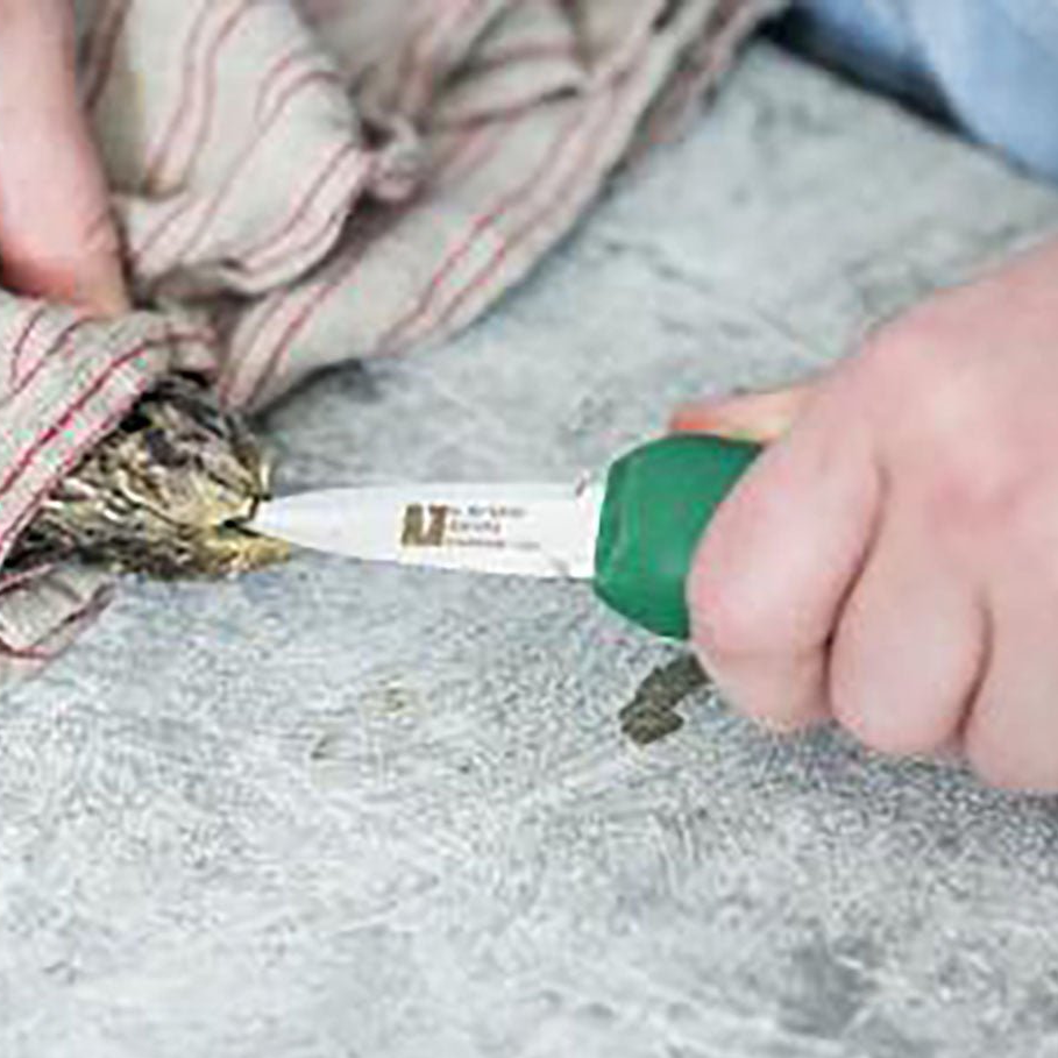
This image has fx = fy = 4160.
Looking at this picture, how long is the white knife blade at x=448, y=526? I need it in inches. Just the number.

3

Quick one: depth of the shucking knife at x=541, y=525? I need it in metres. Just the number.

0.80

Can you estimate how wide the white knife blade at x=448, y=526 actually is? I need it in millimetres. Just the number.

16

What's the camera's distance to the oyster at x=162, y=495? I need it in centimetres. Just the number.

81

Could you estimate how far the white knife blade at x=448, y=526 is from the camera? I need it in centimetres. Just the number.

81

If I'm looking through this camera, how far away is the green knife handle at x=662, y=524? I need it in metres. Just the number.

0.76

